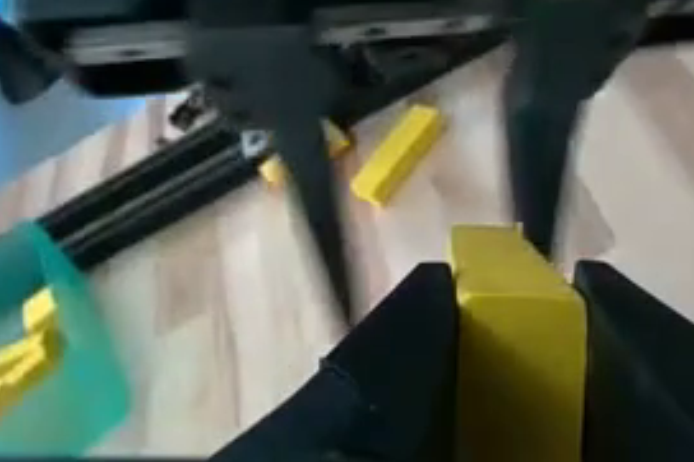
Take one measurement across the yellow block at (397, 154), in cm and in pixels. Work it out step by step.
True span ~ 8.0 cm
Endpoints: (364, 198), (433, 110)
Apparent span = sqrt((433 - 364)**2 + (198 - 110)**2) = 112 px
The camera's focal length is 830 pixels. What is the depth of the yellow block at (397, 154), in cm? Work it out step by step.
Depth = focal length * true span / apparent span = 830 * 8.0 / 112 = 59.3 cm
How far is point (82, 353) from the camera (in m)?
0.513
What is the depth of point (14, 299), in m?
0.633
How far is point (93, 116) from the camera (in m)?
2.763
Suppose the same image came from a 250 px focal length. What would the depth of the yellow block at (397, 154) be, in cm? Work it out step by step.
Depth = focal length * true span / apparent span = 250 * 8.0 / 112 = 17.9 cm
